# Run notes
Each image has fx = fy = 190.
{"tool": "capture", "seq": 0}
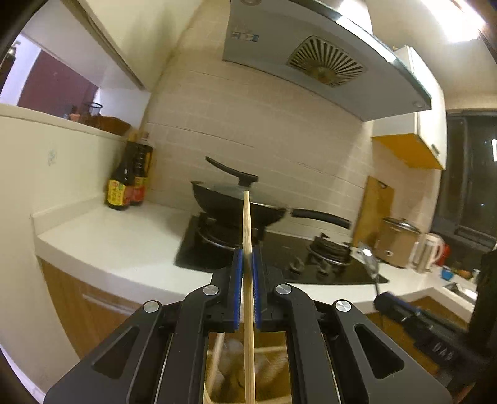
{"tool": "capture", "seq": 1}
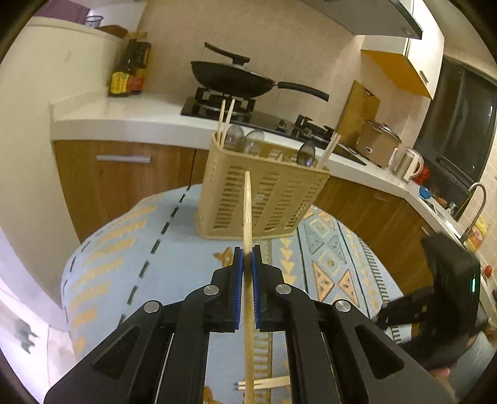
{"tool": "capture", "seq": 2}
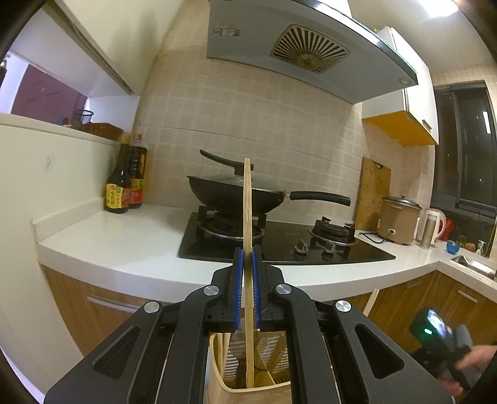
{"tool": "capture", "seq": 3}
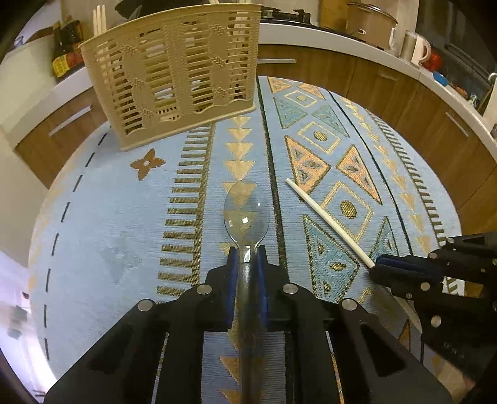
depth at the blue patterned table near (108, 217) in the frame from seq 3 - 14.5 centimetres
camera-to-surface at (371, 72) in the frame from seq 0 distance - 50.3 centimetres
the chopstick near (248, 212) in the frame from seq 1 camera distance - 15.0 centimetres
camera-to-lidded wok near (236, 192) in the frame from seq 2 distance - 48.8 centimetres
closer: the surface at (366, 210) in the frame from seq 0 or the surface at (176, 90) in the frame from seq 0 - The surface at (176, 90) in the frame from seq 0
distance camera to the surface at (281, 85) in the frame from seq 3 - 28.9 centimetres
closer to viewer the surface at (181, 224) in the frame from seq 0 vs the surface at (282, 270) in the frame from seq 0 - The surface at (282, 270) in the frame from seq 0
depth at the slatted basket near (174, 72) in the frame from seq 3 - 14.5 centimetres
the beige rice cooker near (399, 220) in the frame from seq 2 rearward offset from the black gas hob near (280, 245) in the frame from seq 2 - 24.4 centimetres
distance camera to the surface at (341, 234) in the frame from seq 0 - 106.0 centimetres
